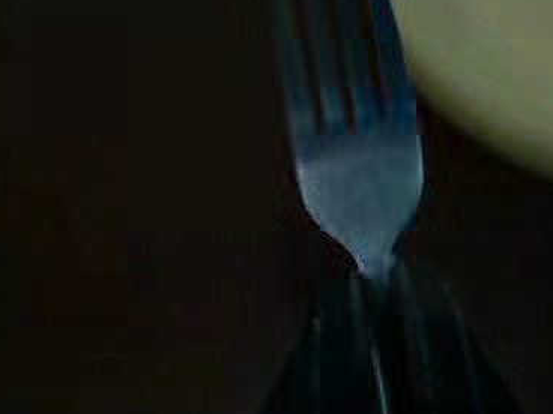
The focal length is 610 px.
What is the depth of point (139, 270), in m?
0.17
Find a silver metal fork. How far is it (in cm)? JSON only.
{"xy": [355, 138], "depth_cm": 11.6}
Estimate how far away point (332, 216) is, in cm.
11.3
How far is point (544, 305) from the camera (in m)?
0.16
